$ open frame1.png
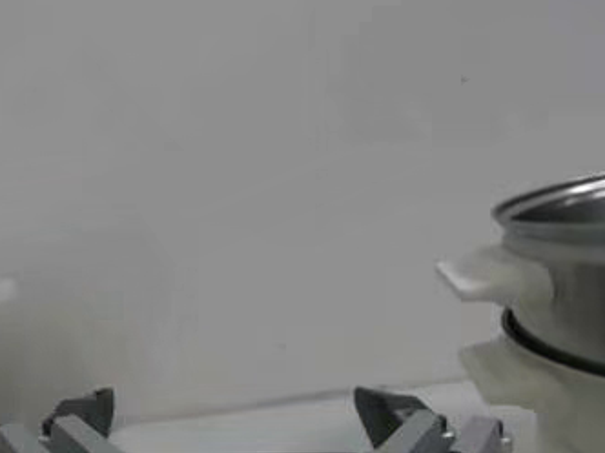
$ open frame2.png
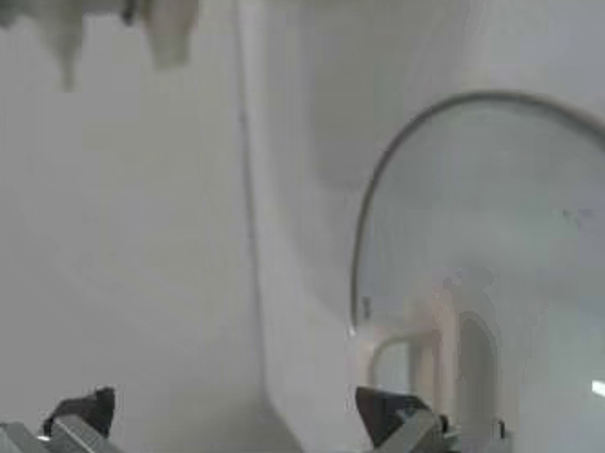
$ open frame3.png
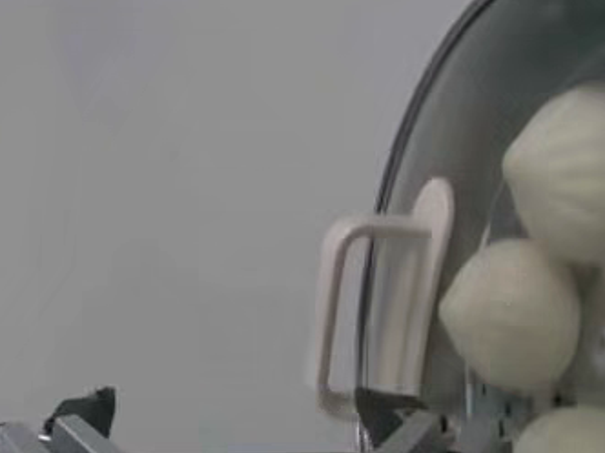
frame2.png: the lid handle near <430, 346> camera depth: 0.31 m
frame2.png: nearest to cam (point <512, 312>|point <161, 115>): point <512, 312>
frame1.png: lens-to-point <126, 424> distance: 0.70 m
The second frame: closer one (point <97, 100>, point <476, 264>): point <476, 264>
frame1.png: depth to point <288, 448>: 0.59 m
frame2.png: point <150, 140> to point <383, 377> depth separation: 0.24 m
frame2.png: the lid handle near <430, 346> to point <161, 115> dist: 0.44 m
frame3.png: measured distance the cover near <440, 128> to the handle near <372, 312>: 0.12 m
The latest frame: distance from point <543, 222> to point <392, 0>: 0.37 m
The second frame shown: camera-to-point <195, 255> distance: 0.68 m
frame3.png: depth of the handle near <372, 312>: 0.38 m
